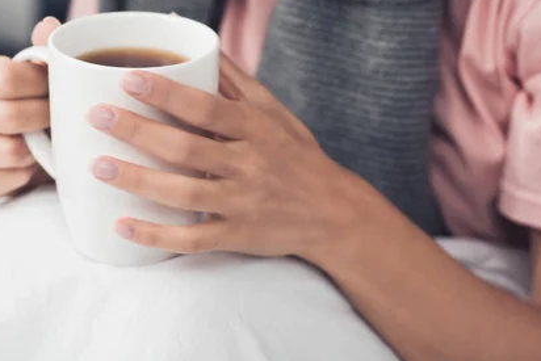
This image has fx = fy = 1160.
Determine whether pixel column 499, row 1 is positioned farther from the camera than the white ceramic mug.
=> yes
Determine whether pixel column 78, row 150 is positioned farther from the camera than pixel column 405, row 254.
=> no
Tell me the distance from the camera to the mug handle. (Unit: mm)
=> about 601 mm
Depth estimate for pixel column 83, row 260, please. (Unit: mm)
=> about 586 mm
